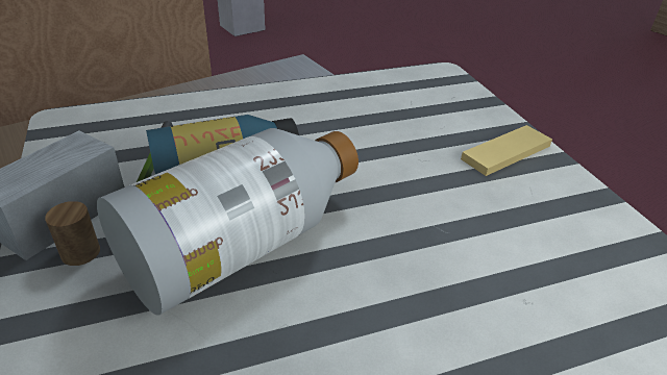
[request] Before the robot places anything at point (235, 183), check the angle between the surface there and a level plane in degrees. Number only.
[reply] 29
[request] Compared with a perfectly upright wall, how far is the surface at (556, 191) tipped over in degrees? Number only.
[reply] 90
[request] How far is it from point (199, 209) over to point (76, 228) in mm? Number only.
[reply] 82
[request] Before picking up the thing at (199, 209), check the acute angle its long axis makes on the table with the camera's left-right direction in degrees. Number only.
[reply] 42
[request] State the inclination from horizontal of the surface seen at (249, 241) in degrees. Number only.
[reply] 84
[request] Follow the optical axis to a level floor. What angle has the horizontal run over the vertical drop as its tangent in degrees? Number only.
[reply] 52
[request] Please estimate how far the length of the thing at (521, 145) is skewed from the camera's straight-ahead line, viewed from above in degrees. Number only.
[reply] 54
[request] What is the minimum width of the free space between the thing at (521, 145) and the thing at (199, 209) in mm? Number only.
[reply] 100
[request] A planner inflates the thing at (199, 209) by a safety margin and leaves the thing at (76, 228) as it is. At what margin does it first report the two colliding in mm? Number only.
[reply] 15
